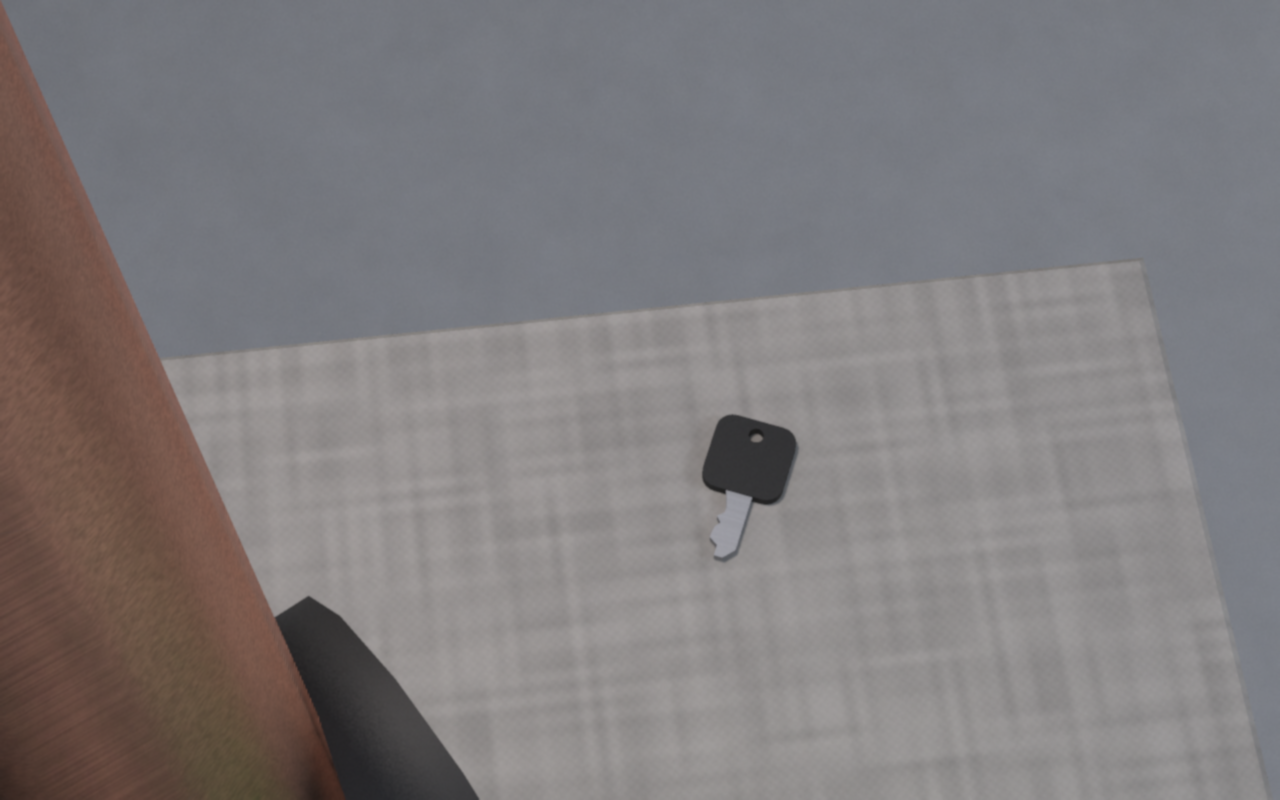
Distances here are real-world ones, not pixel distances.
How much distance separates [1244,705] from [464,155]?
1.129 meters

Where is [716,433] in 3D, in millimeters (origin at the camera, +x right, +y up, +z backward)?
(20, -9, -718)

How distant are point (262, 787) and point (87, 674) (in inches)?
2.25

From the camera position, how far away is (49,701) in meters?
0.414

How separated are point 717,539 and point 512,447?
60mm

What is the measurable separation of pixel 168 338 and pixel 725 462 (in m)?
1.034

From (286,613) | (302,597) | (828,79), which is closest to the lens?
(286,613)

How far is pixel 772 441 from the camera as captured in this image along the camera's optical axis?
2.353 ft

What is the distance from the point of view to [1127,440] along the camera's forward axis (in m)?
0.722

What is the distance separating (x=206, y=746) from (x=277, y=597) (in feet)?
0.835

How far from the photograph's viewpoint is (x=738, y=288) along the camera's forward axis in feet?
5.642

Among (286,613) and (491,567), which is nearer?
(286,613)

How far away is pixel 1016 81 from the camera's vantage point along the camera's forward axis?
1793 mm

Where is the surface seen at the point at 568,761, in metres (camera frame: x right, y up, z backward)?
(-0.018, -0.090, -0.680)

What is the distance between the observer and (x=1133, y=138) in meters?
1.775

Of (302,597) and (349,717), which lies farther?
(302,597)

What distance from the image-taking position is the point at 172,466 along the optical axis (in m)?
0.421

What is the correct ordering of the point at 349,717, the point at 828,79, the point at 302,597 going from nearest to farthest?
the point at 349,717, the point at 302,597, the point at 828,79

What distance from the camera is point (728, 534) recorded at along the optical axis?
70.5 cm

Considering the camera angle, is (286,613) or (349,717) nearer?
(349,717)

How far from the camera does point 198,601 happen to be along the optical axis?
0.431 meters

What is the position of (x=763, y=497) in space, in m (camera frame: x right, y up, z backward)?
(0.032, -0.025, -0.710)

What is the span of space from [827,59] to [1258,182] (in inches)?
11.43
